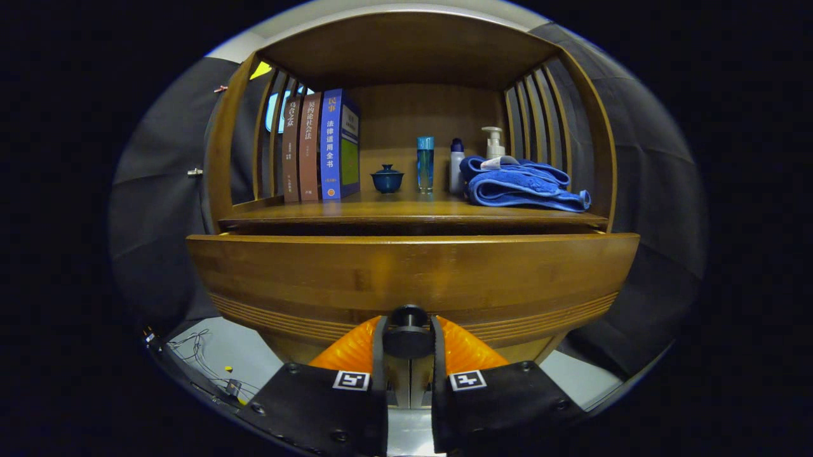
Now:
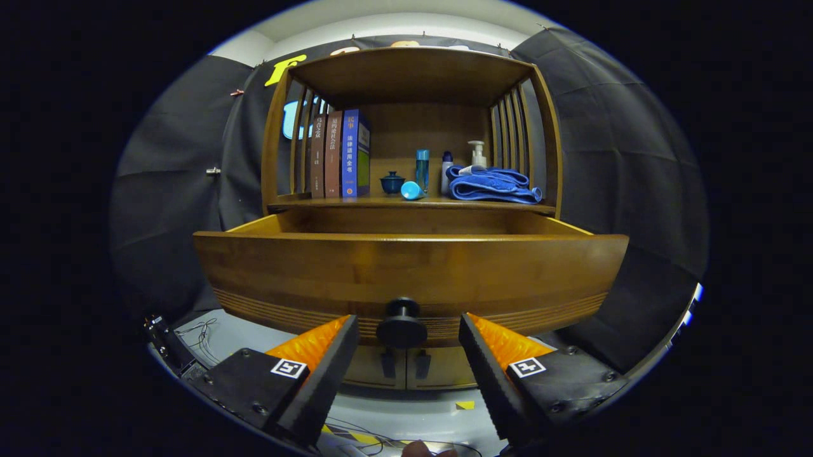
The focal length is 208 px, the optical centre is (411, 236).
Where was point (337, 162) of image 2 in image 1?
[315, 156]
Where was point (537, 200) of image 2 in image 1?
[584, 208]
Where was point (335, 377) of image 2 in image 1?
on the gripper
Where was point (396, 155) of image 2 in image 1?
[391, 145]
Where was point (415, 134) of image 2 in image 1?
[413, 119]
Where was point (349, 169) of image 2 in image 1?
[330, 164]
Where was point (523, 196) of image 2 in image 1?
[567, 201]
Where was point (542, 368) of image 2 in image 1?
on the gripper
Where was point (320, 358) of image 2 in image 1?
on the gripper
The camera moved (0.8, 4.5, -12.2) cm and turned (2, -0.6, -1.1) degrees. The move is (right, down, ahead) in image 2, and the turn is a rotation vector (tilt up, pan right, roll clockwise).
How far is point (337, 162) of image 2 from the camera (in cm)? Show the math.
Match in image 1: (315, 156)
Lens distortion: too large to triangulate
Depth by eye ≈ 46.9 cm
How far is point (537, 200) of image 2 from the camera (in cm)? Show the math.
Match in image 1: (584, 208)
Lens distortion: too large to triangulate
Depth by eye ≈ 33.4 cm
